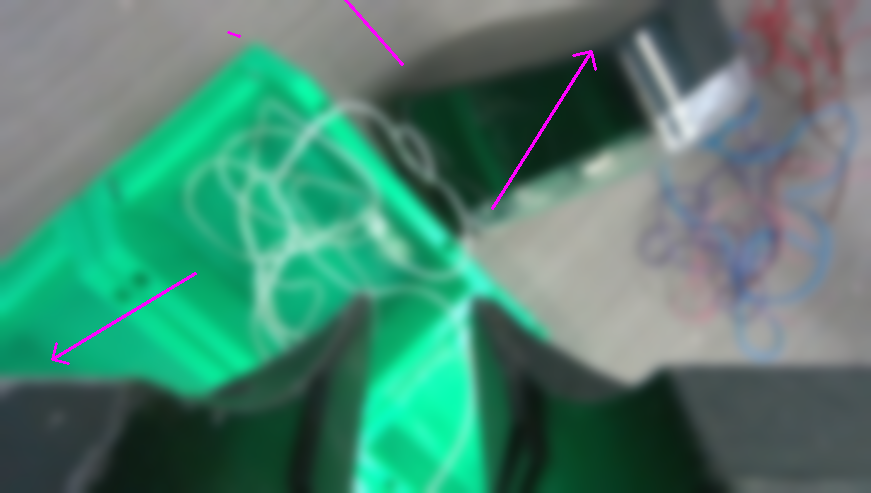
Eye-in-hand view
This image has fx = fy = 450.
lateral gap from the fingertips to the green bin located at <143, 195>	left 15 centimetres
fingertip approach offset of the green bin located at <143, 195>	8 centimetres
